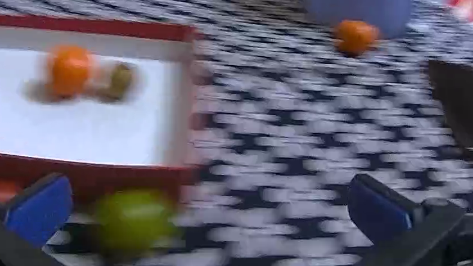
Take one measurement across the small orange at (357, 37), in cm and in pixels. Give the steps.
Physical size ≈ 3.7 cm
Edge pixels: (357, 20), (357, 55)
Apparent size = 55 − 20 = 35 px
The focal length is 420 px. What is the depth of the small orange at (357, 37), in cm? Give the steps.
Depth = focal length × physical size / apparent size = 420 × 3.7 / 35 = 44.4 cm
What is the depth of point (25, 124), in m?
0.272
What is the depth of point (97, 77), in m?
0.337
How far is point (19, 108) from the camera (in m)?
0.289
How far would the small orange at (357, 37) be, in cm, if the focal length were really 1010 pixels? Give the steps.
Depth = focal length × physical size / apparent size = 1010 × 3.7 / 35 = 106.8 cm
